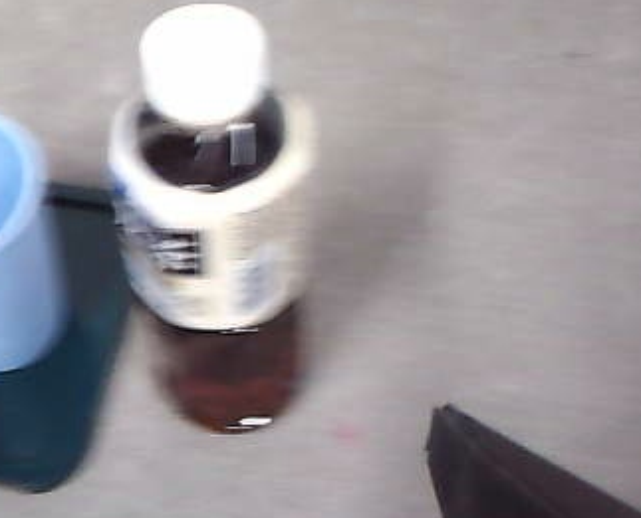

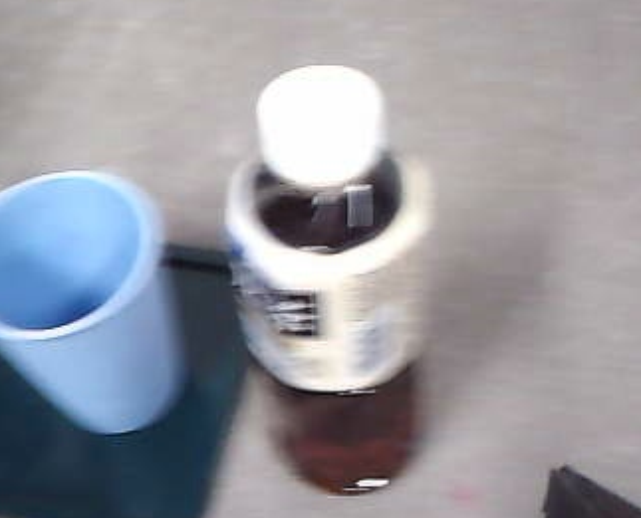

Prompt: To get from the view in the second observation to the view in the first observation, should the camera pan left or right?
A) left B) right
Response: B)

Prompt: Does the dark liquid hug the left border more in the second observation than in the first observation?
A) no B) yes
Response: A)

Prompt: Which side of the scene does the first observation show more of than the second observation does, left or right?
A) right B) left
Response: A)

